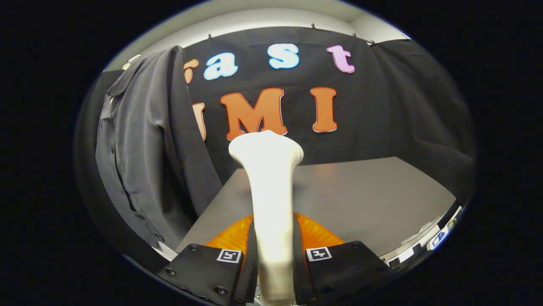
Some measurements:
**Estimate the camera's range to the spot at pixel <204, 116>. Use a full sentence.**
As far as I can tell, the spot at pixel <204, 116> is 822 millimeters from the camera.

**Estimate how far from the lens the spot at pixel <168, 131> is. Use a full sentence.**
The depth at the spot at pixel <168, 131> is 157 millimeters.

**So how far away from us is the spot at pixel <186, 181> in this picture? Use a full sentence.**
The spot at pixel <186, 181> is at a depth of 217 millimeters.

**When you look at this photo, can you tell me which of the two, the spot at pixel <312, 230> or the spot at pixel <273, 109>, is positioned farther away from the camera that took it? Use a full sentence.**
Given the spot at pixel <312, 230> and the spot at pixel <273, 109>, the farther one from the lens is the spot at pixel <273, 109>.

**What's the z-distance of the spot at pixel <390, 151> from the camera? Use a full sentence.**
The range from the camera to the spot at pixel <390, 151> is 874 millimeters.

